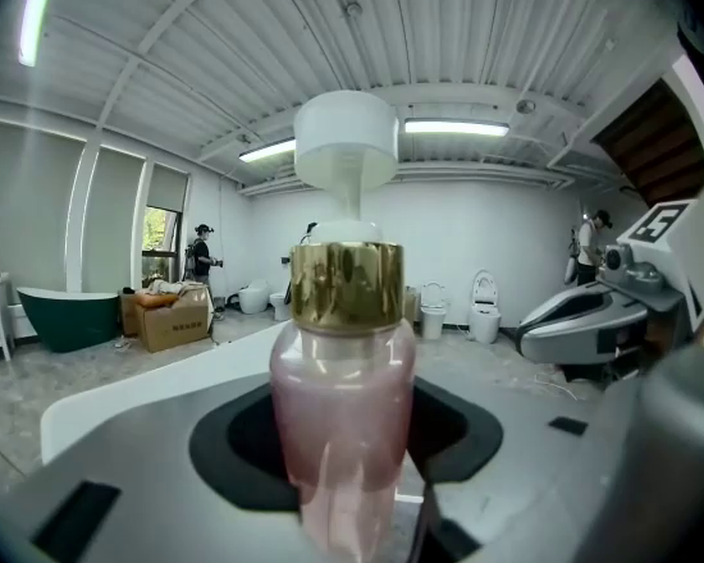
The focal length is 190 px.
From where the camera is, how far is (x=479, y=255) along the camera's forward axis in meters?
2.735

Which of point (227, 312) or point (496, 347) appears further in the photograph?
point (227, 312)

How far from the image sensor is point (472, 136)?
2.062 m

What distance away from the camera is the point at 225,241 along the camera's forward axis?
331.4 centimetres

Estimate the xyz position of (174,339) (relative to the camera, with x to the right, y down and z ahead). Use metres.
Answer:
(-1.916, 0.653, 1.593)

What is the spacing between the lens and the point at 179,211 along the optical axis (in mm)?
2488

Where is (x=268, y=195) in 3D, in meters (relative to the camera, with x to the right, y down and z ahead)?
(-1.795, -1.862, 3.710)

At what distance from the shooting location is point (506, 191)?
8.325 ft

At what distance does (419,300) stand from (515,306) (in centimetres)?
163.5

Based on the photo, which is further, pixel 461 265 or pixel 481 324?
pixel 461 265

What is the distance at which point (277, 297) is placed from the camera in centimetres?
295.8

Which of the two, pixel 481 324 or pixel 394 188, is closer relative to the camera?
pixel 481 324

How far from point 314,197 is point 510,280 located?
12.163ft

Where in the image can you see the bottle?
[343,424]

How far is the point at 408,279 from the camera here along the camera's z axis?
3.059 meters

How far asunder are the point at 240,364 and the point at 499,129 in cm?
293.8

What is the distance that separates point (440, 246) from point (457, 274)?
51.7 centimetres

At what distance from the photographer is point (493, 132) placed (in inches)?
59.73
